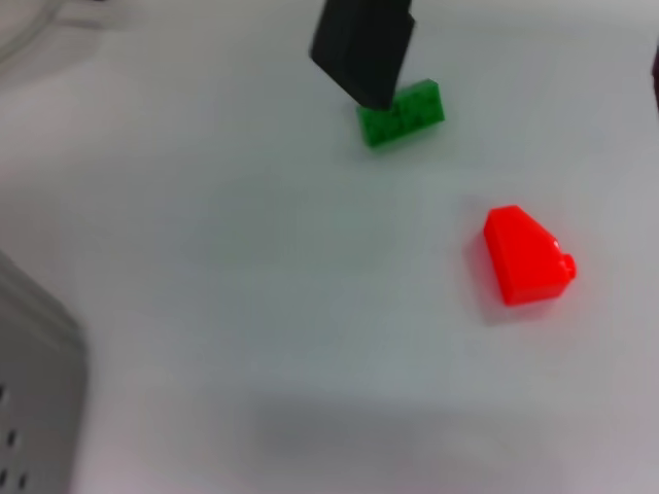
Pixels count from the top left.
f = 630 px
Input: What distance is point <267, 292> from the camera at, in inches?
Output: 9.1 in
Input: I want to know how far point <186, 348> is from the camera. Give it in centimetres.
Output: 22.5 cm
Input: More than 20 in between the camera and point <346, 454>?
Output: No
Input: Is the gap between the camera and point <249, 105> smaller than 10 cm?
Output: No
